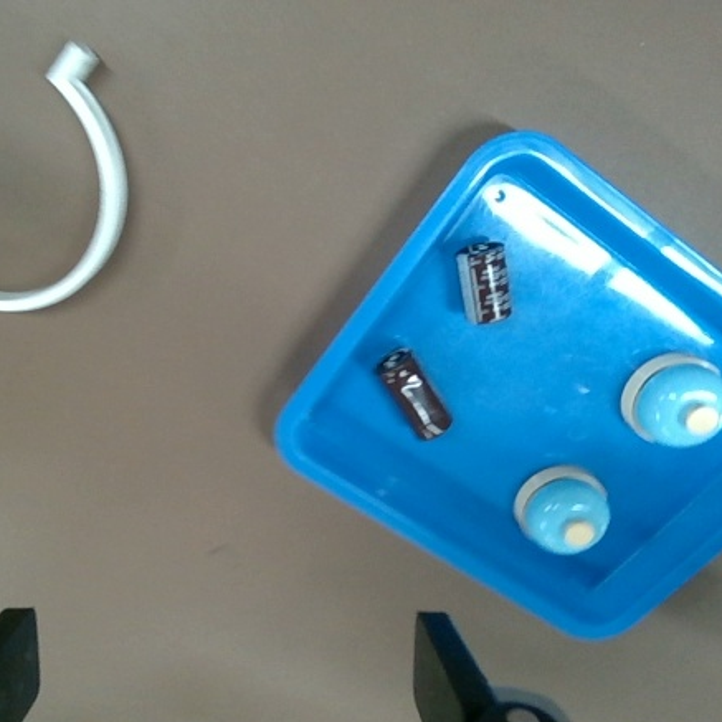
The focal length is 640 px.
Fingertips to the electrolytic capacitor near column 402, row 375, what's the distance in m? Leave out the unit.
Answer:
0.30
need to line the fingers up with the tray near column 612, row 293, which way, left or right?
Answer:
right
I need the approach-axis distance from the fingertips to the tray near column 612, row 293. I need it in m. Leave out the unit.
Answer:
0.28
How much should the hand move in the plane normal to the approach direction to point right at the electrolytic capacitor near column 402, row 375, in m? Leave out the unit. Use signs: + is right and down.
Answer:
0.10, -0.06
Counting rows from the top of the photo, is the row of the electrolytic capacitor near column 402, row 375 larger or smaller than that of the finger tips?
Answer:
smaller
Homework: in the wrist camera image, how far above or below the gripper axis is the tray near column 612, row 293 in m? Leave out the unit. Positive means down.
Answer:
-0.11
